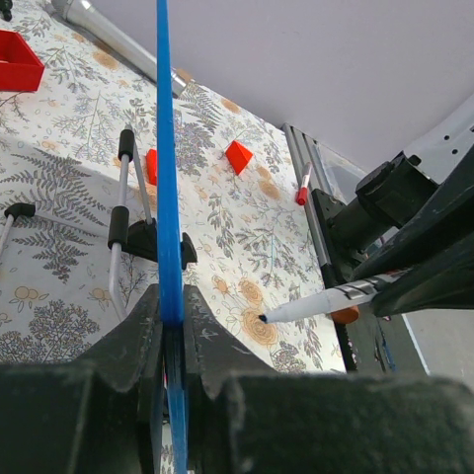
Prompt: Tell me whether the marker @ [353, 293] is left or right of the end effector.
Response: Right.

